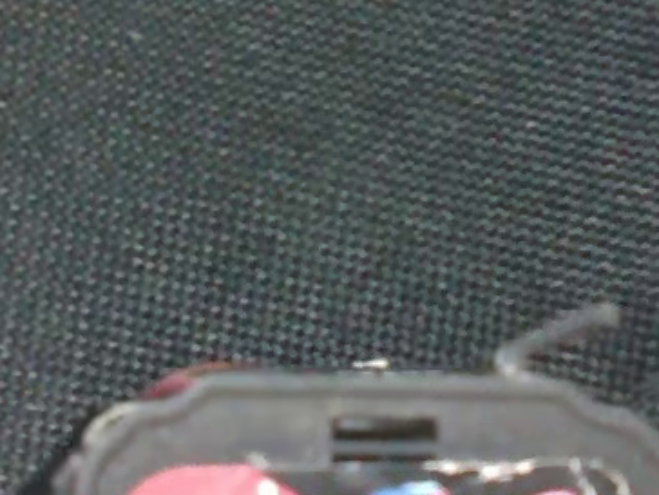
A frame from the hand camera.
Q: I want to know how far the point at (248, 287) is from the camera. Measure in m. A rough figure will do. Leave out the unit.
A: 0.15
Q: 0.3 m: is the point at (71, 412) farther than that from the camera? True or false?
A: False
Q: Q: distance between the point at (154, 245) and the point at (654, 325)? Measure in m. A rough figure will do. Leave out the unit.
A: 0.07
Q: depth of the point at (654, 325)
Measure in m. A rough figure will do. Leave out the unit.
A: 0.15
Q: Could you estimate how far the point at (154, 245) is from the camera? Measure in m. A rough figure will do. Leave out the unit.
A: 0.15
